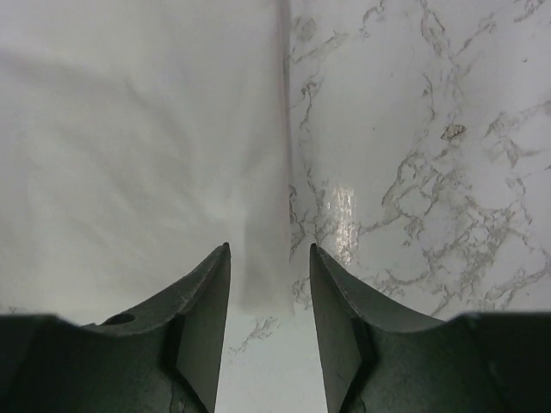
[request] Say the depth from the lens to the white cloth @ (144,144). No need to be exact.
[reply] 183 mm
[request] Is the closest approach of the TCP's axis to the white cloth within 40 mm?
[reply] no
